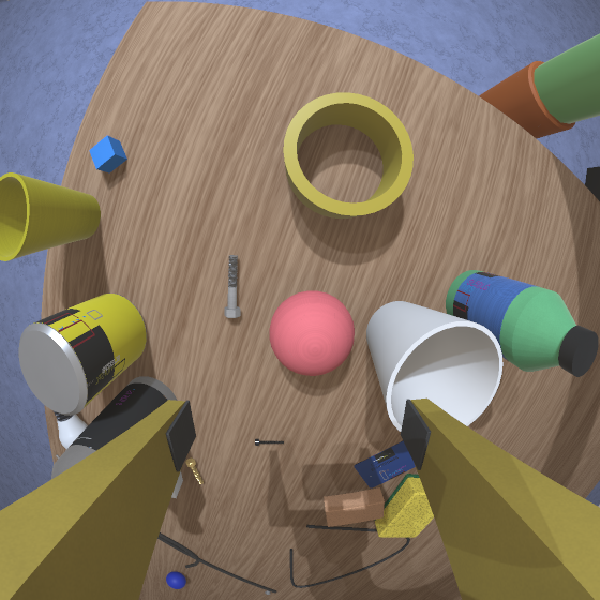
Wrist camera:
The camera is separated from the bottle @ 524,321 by 15.8 cm.
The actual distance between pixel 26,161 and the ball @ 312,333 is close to 151.6 cm.
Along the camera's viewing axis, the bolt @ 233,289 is 24.7 cm out.
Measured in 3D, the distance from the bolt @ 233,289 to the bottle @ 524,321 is 22.4 cm.
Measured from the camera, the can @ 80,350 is 16.3 cm away.
